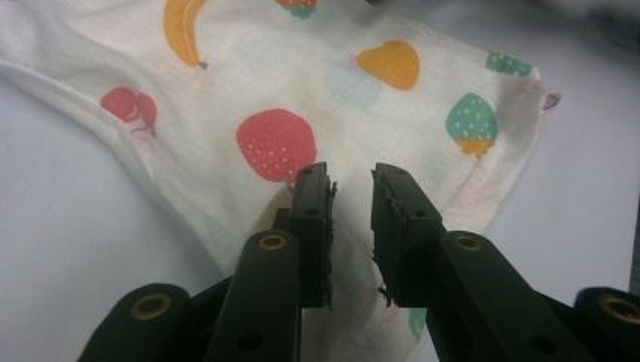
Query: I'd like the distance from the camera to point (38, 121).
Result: The camera is 122 mm from point (38, 121).
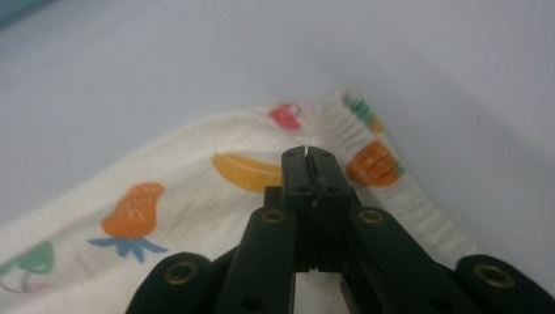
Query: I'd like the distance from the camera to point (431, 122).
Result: The camera is 126 mm from point (431, 122).
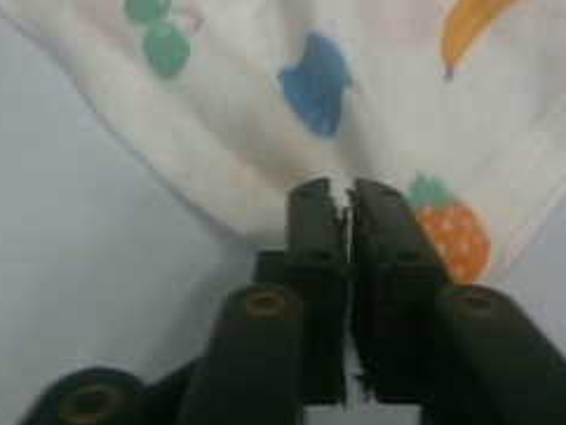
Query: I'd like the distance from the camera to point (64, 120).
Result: The camera is 152 mm from point (64, 120).
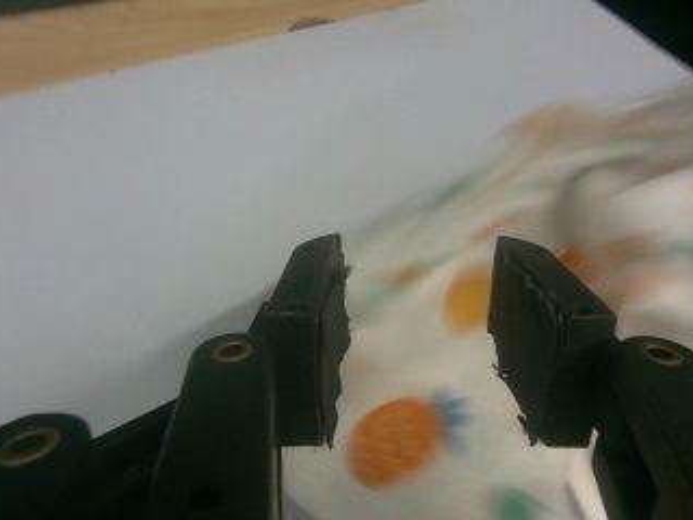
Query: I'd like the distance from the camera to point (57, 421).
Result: The camera is 64 mm from point (57, 421).
